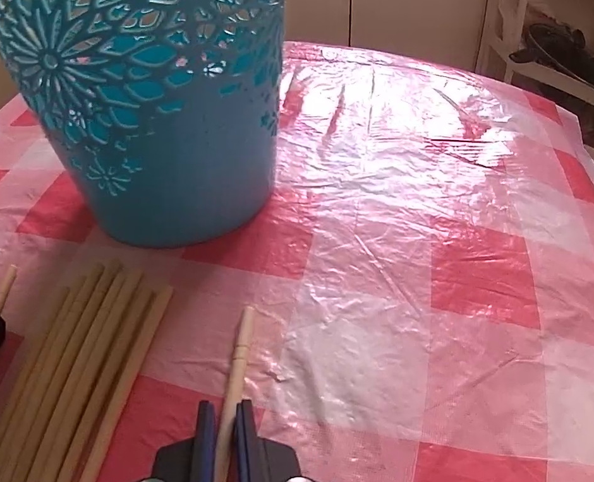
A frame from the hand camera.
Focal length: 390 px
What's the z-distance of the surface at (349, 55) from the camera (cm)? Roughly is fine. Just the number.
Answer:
32
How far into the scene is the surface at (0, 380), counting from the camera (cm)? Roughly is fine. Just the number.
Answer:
12
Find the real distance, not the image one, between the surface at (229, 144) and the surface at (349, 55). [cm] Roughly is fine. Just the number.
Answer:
24
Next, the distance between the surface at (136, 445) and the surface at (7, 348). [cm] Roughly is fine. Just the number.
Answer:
8
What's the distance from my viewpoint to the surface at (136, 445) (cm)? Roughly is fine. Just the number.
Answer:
11
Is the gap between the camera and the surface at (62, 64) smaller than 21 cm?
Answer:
Yes
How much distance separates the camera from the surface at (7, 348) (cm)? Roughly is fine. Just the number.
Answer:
13
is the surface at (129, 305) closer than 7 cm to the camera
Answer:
No
